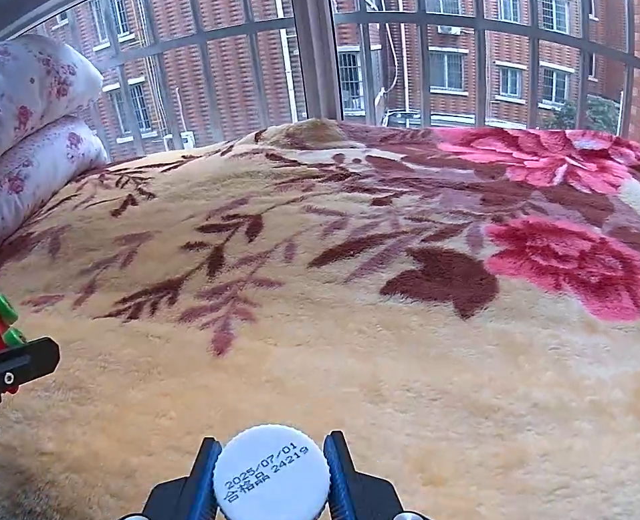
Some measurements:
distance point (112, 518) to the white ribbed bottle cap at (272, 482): 12.4 centimeters
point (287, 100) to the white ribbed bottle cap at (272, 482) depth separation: 72.4 centimeters
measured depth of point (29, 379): 14.7 centimeters
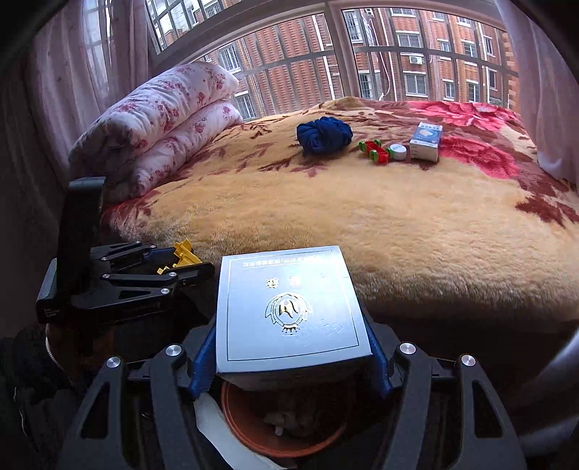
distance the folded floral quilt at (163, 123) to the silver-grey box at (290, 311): 62.0 centimeters
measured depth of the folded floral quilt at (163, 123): 45.4 centimeters
